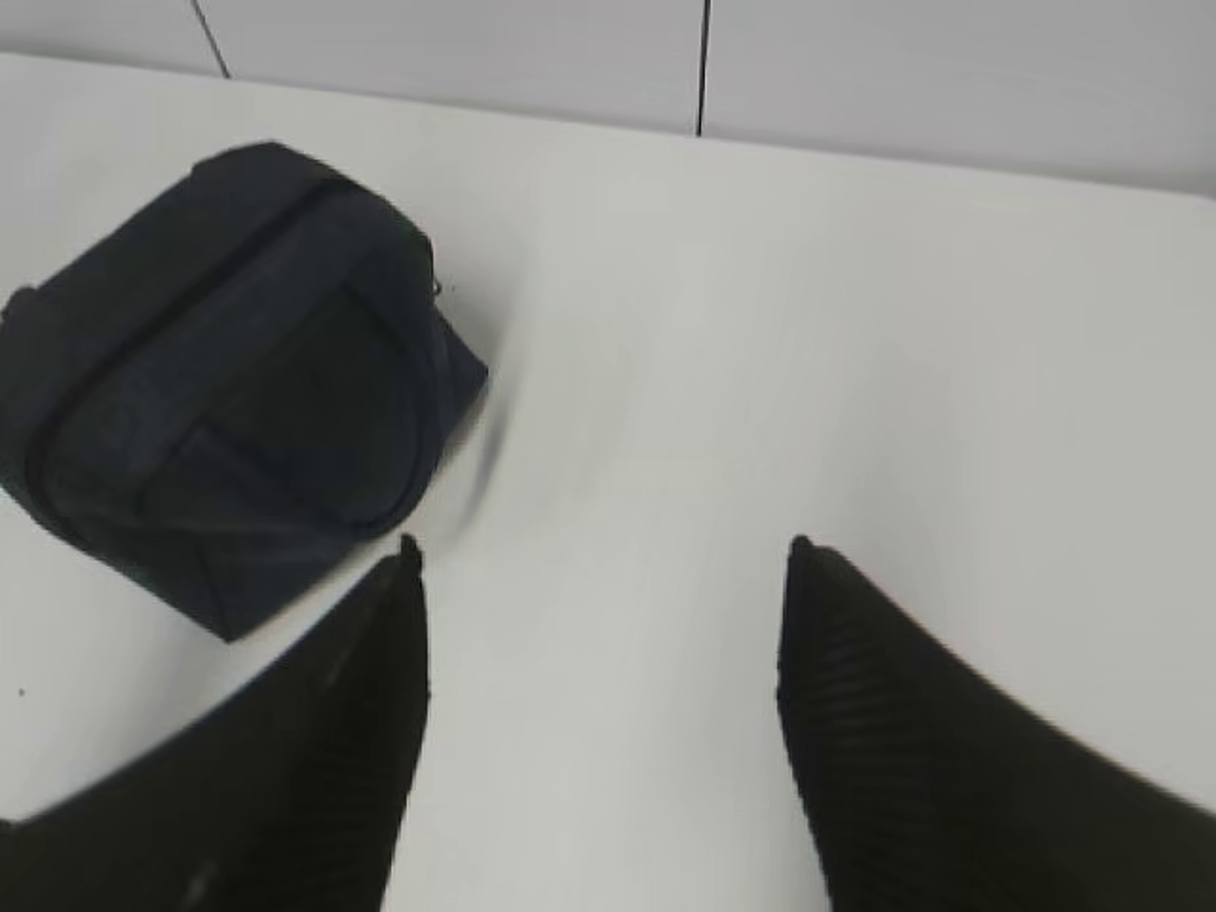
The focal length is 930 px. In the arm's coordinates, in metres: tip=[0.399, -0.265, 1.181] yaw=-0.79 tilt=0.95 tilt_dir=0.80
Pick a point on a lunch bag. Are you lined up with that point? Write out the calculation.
Lunch bag: pixel (211, 380)
Going straight down, the gripper lands at: (614, 878)
Offset right in the image ≈ -0.173 m
Offset up in the image ≈ 0.187 m
Image right, in the arm's axes = (cos(yaw), sin(yaw)) = (cos(-0.79), sin(-0.79)) = (0.704, -0.710)
Image up, in the arm's axes = (-sin(yaw), cos(yaw)) = (0.710, 0.704)
Move = offset right × image right + offset up × image up = -0.173 × (0.704, -0.710) + 0.187 × (0.710, 0.704) = (0.011, 0.254) m
New position = tip + move = (0.399, -0.265) + (0.011, 0.254) = (0.410, -0.011) m
Distance to move = √(0.011² + 0.254²) = 0.254 m
Lined up (within 0.02 m)? 0.254 ≥ 0.02, so no
